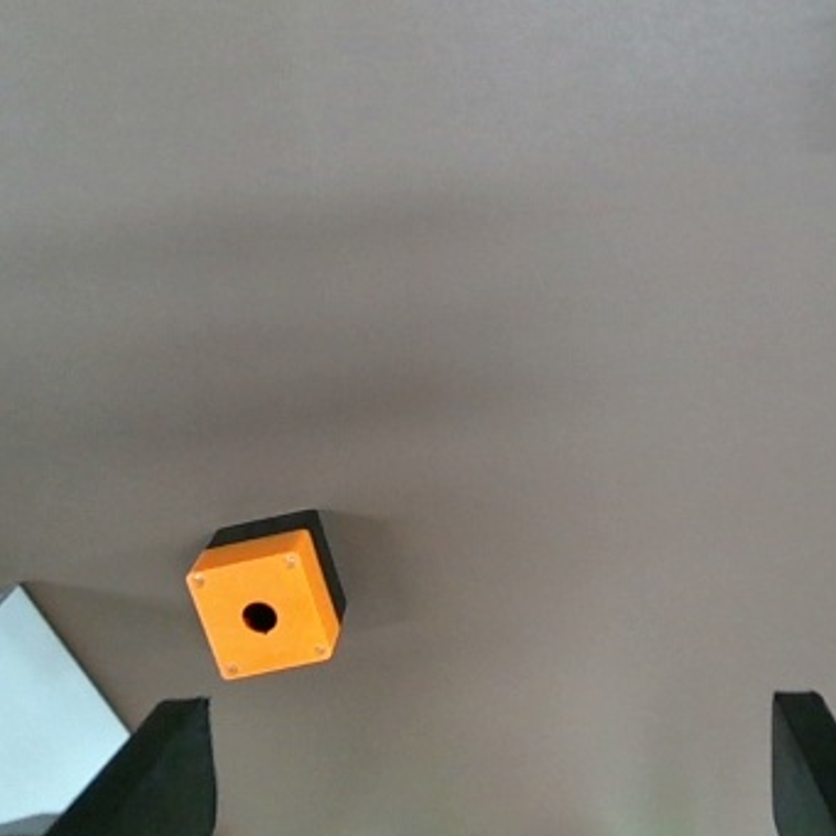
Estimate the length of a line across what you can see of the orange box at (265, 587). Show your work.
True size: about 9.7 cm
Opposite edges: (250, 522), (284, 668)
Size in the image = sqrt((284 - 250)^2 + (668 - 522)^2) = 150 px
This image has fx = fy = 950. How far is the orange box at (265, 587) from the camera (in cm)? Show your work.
Depth = focal length * true size / size in the image = 950 * 9.7 / 150 = 61.4 cm
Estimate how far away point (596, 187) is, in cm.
58.0
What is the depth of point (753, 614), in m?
0.669
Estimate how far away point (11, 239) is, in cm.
57.5
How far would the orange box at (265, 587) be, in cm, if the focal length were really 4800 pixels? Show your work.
Depth = focal length * true size / size in the image = 4800 * 9.7 / 150 = 310.4 cm
